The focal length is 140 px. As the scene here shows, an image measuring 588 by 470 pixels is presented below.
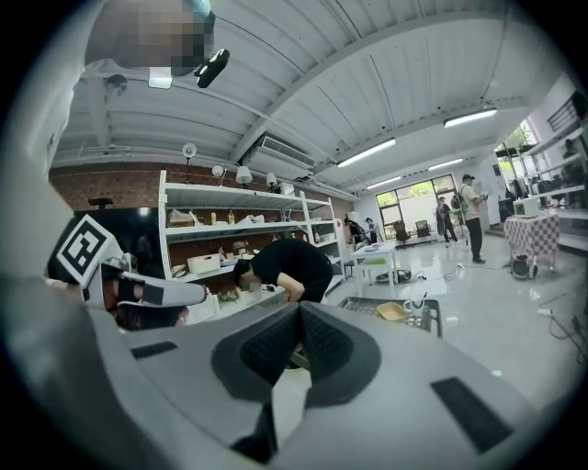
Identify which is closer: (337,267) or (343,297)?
(343,297)

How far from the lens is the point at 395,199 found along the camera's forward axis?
487.3 cm

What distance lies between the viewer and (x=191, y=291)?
0.135 meters

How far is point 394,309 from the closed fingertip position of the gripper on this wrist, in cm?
85.0

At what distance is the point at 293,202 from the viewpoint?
248.2cm

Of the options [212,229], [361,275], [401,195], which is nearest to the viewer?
[212,229]

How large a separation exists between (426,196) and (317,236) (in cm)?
505.6

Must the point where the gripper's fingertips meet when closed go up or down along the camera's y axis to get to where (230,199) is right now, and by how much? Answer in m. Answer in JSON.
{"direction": "up", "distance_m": 0.490}

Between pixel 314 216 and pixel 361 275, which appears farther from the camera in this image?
pixel 314 216

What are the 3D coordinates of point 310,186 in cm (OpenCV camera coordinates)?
(28.3, -121.5, 356.8)

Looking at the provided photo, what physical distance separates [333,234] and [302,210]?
3.082 ft

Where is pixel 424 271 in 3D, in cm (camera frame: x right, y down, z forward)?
(263.8, 81.7, 227.0)

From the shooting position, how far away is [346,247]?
11.676 ft

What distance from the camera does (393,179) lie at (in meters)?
4.106

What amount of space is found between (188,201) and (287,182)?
2.061m

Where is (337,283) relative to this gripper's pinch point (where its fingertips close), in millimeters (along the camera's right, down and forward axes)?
(901, 1135, 2971)

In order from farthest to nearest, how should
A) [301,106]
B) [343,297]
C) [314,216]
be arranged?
[314,216]
[343,297]
[301,106]

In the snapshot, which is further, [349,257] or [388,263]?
[349,257]

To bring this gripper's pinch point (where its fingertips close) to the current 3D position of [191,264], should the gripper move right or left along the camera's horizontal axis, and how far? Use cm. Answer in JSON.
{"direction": "left", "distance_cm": 102.1}

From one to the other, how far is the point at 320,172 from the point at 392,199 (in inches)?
143.60

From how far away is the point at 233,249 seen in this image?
176.6 cm

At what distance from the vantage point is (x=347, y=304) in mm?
892

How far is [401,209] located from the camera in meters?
4.895

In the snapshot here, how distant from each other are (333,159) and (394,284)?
9.054 ft

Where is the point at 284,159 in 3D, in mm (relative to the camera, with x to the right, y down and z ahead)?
(-273, -1332, 2337)

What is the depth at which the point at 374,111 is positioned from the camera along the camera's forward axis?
1.679 meters

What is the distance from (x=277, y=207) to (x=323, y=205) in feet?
3.608
